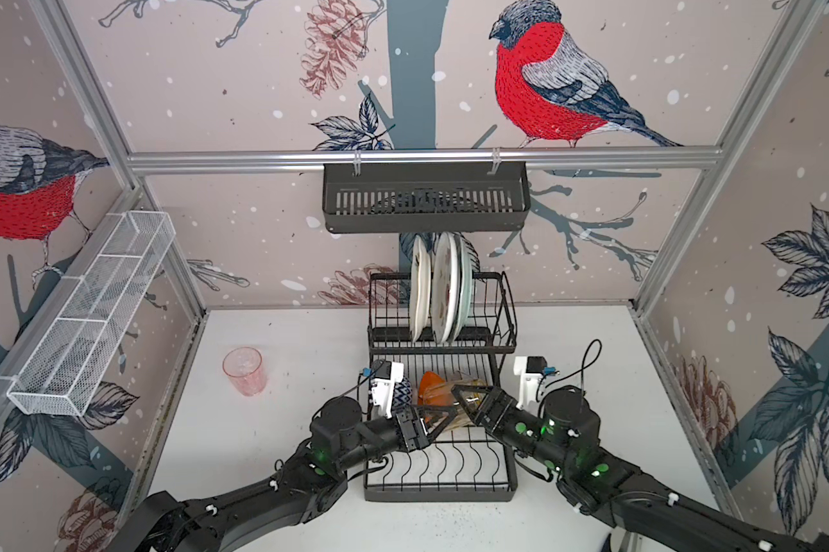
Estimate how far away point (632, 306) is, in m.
1.260
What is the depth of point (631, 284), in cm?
122.1
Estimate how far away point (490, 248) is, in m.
1.156
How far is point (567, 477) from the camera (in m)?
0.622
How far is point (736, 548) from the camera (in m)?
0.469
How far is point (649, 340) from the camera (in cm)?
121.8
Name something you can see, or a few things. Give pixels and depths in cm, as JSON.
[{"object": "pink plastic cup", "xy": [247, 366], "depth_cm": 103.1}, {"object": "cream white plate", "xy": [420, 268], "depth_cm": 76.2}, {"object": "mint green plate", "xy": [457, 260], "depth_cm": 76.7}]
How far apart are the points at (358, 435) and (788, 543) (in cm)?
47.8
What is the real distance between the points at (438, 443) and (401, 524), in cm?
17.5
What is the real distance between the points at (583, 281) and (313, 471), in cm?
89.9
